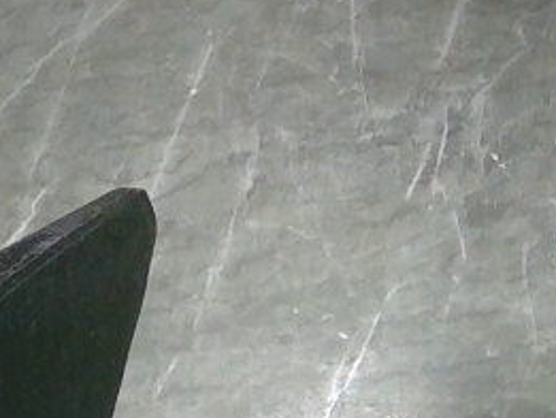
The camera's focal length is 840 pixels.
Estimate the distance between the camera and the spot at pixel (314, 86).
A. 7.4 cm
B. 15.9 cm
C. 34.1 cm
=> C
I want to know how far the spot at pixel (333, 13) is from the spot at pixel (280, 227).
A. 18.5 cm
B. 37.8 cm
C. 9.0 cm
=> C
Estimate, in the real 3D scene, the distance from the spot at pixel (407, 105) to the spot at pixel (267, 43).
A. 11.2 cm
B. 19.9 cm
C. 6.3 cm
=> C
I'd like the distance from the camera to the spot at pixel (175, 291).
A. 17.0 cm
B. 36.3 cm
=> B
